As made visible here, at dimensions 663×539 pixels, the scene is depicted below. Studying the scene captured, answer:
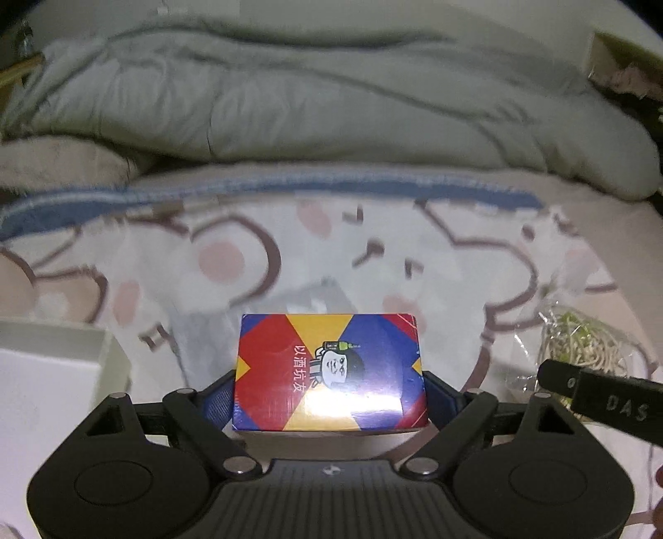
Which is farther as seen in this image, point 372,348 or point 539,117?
point 539,117

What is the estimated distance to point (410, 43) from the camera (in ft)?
1.973

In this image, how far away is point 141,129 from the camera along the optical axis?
351 mm

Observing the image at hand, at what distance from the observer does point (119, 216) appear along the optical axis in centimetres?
29.5

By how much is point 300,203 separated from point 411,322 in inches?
8.18

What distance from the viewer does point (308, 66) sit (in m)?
0.443

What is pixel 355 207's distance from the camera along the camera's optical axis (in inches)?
12.51

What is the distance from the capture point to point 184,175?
0.436 metres

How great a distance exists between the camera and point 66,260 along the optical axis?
0.869ft

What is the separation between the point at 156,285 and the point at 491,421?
28.4 centimetres

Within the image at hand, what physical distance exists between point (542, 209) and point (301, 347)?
0.454 metres

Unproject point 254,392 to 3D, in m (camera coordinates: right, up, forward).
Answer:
(-0.033, -0.038, 0.127)

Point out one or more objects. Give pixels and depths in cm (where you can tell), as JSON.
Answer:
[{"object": "white tray", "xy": [54, 344]}, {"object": "rumpled grey duvet", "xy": [311, 95], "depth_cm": 42.5}, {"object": "fuzzy beige pillow", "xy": [58, 166]}]

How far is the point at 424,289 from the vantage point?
281mm

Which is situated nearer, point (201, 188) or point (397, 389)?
point (397, 389)

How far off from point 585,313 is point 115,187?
2.210ft

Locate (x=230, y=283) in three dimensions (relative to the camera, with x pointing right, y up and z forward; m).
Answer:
(-0.089, 0.018, 0.265)
